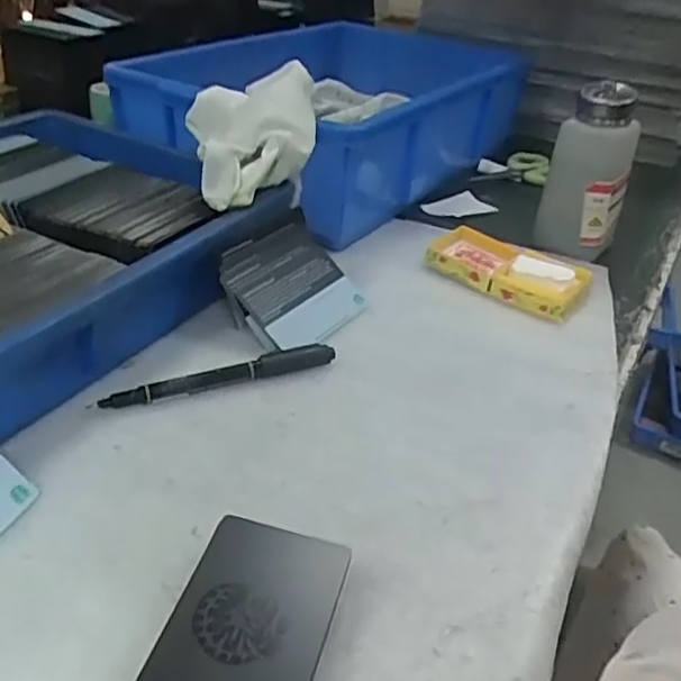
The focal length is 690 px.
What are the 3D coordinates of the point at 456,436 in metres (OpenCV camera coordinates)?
(0.060, 0.050, 0.355)

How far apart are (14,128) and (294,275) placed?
0.26 meters

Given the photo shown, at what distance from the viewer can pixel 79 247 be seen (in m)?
0.39

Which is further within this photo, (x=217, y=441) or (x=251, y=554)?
(x=217, y=441)

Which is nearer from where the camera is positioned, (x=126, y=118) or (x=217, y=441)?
(x=217, y=441)

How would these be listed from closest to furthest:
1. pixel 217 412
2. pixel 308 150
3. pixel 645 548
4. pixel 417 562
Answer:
pixel 417 562 → pixel 217 412 → pixel 308 150 → pixel 645 548

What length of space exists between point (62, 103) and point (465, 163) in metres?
0.38

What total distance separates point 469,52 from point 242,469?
57.5 cm

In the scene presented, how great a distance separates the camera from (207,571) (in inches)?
10.19

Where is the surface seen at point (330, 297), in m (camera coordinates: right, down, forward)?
(-0.006, -0.028, 0.445)

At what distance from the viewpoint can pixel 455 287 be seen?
48.2 cm

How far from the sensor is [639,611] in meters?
0.55

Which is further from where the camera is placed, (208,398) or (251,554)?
(208,398)

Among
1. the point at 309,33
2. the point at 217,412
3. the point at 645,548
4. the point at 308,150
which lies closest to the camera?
the point at 217,412

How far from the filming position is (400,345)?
42.7 cm

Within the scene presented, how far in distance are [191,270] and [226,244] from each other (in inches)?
1.10

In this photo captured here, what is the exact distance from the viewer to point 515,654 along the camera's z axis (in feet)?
0.88

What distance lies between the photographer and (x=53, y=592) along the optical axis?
10.66 inches

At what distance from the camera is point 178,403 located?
0.36m

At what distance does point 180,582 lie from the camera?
280 mm

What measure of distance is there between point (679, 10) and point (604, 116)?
23.9 centimetres

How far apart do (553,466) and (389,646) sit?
0.443ft

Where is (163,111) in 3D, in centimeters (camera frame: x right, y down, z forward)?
(-13.1, -17.0, 51.1)
